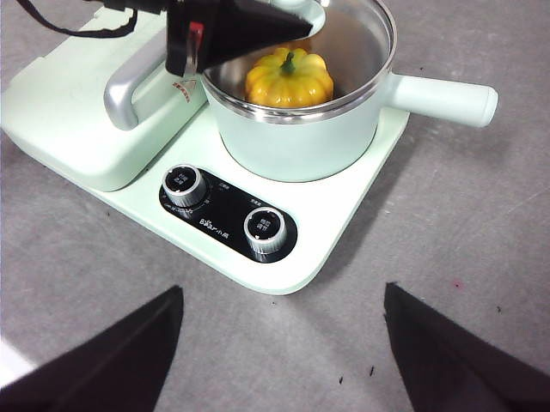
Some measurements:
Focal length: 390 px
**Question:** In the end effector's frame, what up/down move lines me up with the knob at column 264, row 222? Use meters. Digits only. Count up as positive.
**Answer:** -0.052

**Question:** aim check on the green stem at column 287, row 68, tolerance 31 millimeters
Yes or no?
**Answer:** no

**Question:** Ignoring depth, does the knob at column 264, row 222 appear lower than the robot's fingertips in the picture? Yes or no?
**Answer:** no

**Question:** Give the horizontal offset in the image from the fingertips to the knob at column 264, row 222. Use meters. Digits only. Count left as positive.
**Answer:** 0.015

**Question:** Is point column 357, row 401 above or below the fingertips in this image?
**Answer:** below

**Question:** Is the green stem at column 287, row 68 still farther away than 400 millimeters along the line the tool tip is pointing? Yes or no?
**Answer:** no

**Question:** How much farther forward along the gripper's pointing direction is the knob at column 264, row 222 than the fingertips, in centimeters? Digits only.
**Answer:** 17.6

